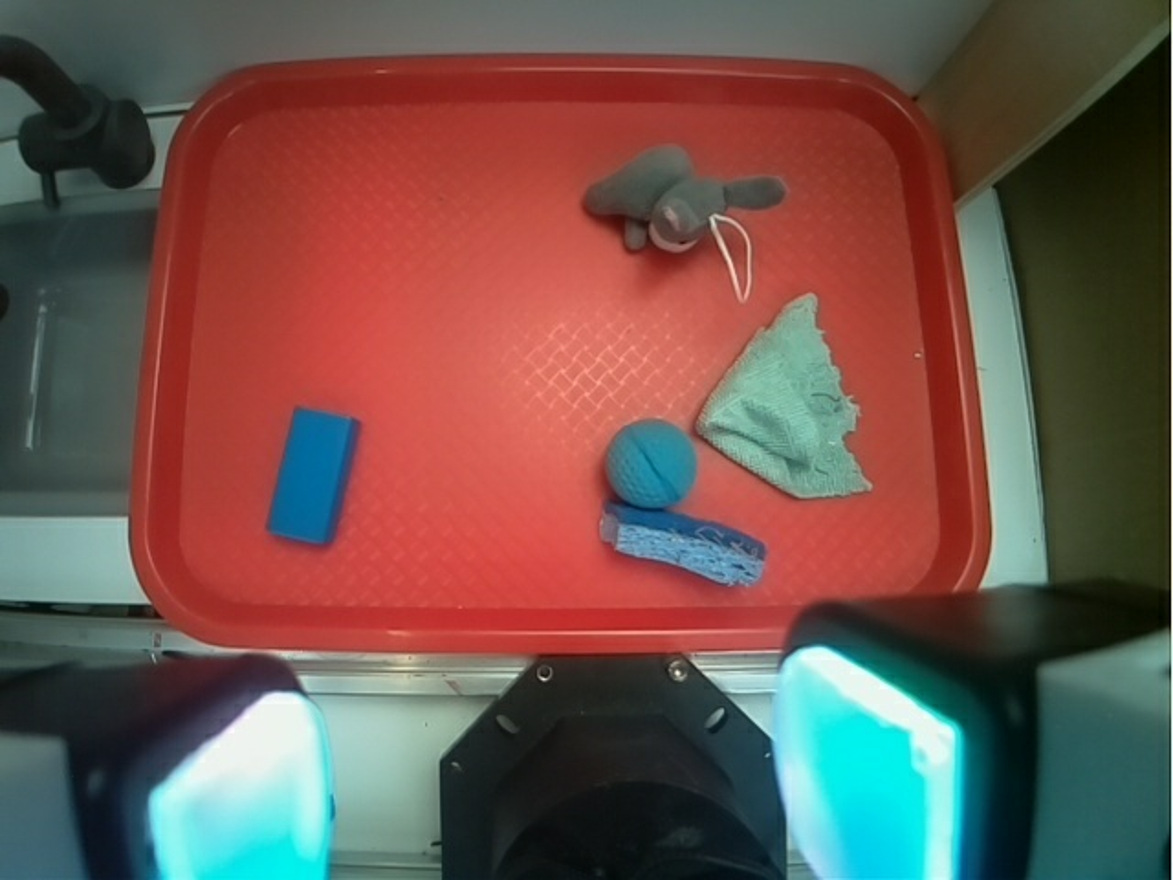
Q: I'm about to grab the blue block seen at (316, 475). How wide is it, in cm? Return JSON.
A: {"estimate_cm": 3.2}
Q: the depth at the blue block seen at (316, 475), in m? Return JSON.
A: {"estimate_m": 0.284}
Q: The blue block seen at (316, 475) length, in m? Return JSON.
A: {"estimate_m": 0.062}
